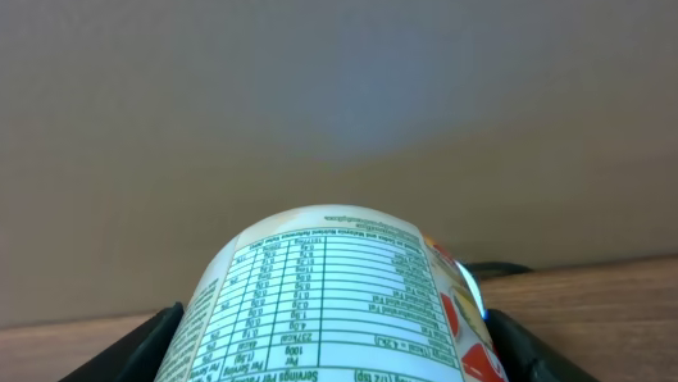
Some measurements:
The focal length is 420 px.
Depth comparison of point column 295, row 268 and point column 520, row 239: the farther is point column 520, row 239.
